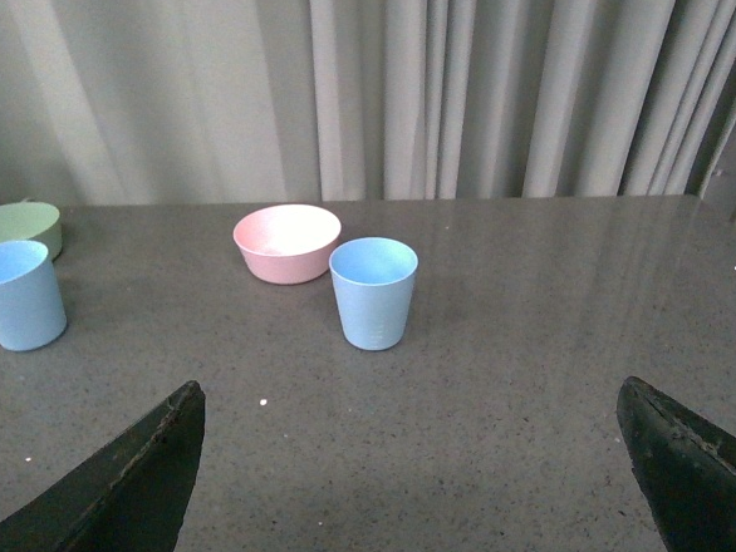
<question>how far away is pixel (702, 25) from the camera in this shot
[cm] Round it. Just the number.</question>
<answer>58</answer>
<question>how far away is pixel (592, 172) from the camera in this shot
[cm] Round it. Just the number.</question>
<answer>72</answer>
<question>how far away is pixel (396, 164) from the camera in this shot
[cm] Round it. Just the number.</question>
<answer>70</answer>
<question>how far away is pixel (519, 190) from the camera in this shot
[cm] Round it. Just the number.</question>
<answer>77</answer>
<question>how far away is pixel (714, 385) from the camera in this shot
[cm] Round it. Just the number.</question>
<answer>42</answer>
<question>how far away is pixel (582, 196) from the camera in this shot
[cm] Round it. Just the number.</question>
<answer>74</answer>
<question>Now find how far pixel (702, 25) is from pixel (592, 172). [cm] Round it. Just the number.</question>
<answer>21</answer>
